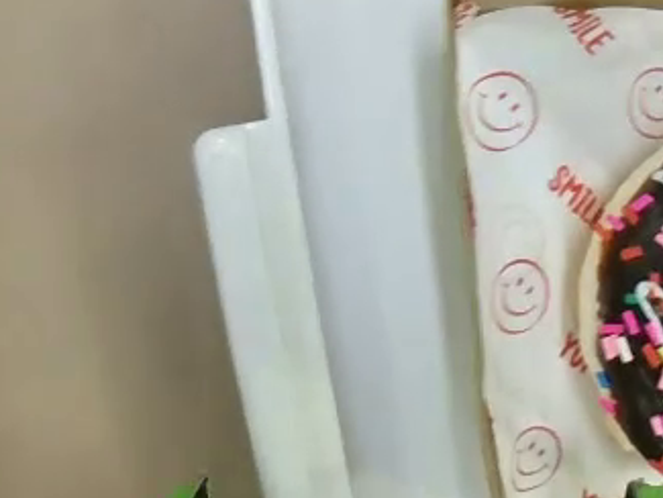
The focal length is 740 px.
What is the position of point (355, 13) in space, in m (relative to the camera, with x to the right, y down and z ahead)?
(0.005, -0.053, 0.160)

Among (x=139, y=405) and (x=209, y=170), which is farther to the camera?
(x=139, y=405)

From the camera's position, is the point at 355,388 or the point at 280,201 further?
the point at 355,388

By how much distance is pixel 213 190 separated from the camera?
0.145 m

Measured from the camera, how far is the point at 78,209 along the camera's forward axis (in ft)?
0.546

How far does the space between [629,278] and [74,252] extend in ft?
0.411

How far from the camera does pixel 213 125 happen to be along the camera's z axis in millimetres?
168

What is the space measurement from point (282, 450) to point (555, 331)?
75mm

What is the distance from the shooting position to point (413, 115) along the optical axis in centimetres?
16.6

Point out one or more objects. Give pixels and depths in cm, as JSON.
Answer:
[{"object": "paper liner", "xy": [537, 198], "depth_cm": 17.2}]

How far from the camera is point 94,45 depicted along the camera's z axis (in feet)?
0.532

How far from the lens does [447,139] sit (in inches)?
6.60

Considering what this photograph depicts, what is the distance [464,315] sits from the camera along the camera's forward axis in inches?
6.84

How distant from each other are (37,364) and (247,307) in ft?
0.200

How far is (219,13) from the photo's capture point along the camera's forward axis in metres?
0.165

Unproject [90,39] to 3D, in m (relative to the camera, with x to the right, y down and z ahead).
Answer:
(-0.056, -0.049, 0.162)

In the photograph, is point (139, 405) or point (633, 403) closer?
point (633, 403)

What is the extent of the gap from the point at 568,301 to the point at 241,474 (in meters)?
0.093
